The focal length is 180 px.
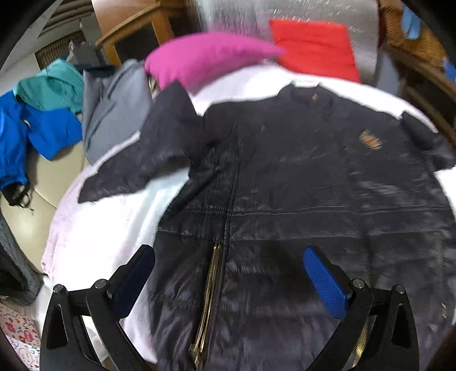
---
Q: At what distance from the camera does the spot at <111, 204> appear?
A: 266 millimeters or so.
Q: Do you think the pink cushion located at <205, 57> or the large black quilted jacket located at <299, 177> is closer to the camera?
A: Closer: the large black quilted jacket
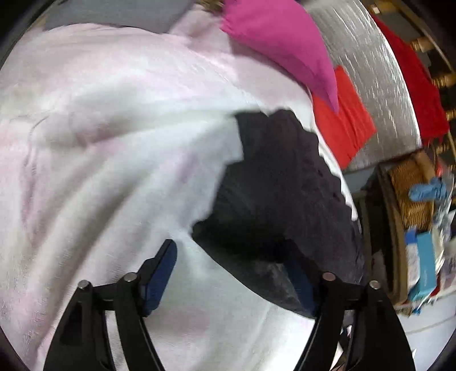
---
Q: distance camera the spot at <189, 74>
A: 185 millimeters or so.
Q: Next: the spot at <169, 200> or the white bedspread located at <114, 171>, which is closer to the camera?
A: Should be the white bedspread located at <114, 171>.
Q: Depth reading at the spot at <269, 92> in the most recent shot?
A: About 307 millimeters.
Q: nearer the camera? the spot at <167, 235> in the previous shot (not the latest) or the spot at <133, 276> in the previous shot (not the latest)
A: Looks like the spot at <133, 276> in the previous shot (not the latest).
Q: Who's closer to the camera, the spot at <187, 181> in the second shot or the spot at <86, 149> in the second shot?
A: Pretty sure it's the spot at <86, 149> in the second shot.
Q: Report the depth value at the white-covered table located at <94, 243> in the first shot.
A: The white-covered table located at <94, 243> in the first shot sits about 227 millimeters away.
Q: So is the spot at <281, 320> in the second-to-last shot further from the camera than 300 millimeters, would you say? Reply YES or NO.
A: NO
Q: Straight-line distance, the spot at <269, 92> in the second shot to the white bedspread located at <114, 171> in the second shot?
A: 328 millimeters or so.
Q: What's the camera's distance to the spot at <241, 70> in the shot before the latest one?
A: It's roughly 422 millimeters from the lens.
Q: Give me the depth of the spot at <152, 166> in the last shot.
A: Maybe 119 millimeters.
